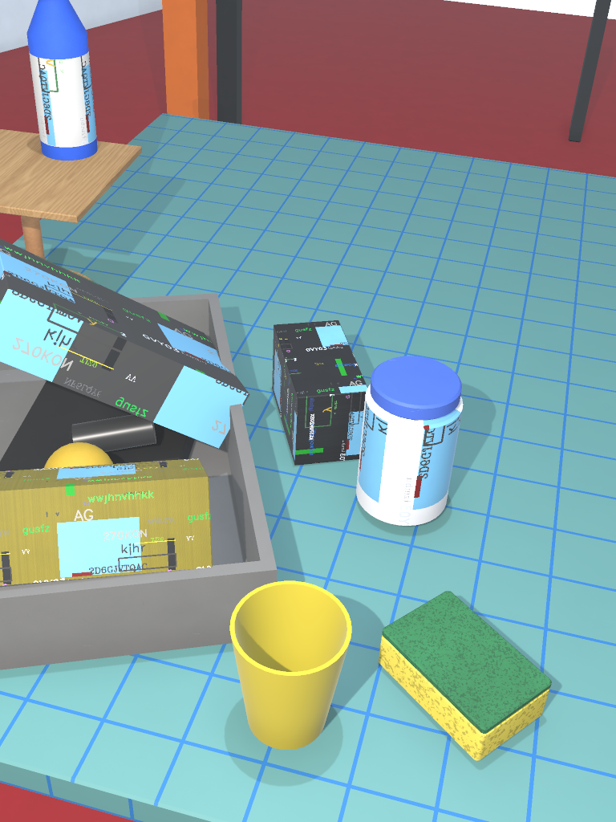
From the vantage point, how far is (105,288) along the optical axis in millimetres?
934

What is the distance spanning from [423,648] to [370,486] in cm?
17.8

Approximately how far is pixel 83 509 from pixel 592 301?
29.35 inches

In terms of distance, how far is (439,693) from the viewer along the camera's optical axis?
67.2 centimetres

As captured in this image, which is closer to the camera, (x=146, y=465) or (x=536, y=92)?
(x=146, y=465)

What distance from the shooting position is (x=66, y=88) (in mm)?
1006

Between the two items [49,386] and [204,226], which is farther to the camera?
[204,226]

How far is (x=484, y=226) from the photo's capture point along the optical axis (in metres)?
1.338

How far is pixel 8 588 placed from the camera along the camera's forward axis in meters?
0.674

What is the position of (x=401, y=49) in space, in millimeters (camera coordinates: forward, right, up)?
(4029, 390, 1507)

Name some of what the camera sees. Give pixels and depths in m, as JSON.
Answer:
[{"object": "box", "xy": [318, 392], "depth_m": 0.869}, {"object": "cup", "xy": [289, 644], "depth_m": 0.687}]

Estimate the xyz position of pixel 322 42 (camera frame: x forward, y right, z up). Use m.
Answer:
(4.063, 0.062, 1.550)

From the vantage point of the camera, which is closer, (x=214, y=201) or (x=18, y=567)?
(x=18, y=567)

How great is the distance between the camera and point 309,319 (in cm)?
112.2

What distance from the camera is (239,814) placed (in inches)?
24.66

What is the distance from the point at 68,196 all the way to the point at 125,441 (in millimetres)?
289

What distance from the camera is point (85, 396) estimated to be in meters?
0.932

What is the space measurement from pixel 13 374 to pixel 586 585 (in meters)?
0.602
